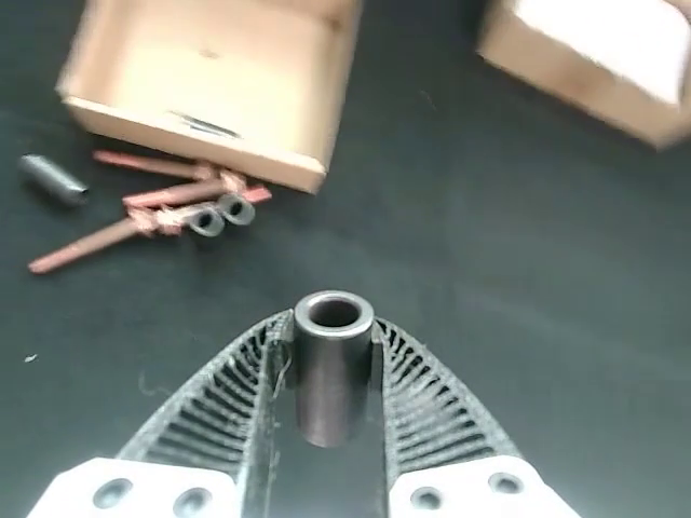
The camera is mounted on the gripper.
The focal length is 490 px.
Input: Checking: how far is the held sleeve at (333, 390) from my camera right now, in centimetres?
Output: around 12.3cm
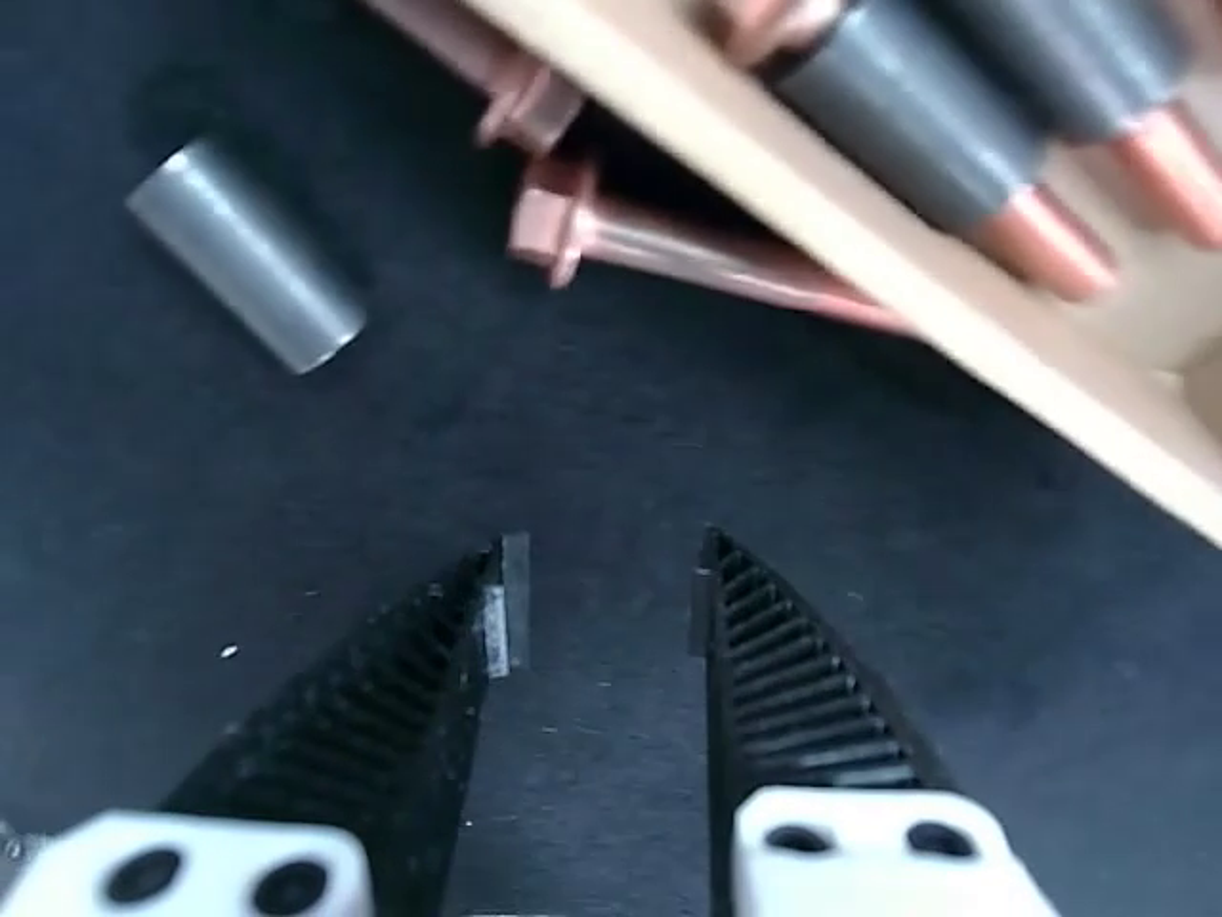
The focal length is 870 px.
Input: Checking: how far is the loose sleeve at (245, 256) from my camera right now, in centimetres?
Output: around 13.6cm
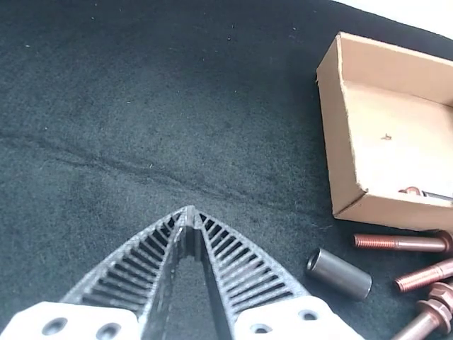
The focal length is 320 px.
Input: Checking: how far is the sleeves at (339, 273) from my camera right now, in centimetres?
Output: around 16.6cm
